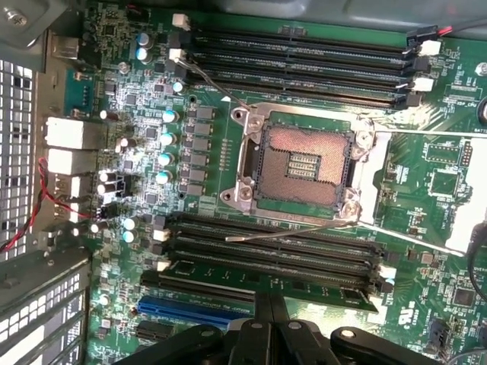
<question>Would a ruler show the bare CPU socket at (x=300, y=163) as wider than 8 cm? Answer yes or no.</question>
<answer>no</answer>
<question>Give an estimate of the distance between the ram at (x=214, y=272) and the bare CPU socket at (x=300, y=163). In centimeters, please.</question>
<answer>9.3</answer>
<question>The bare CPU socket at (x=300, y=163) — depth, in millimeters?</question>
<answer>201</answer>
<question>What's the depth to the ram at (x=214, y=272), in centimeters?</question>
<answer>19.8</answer>
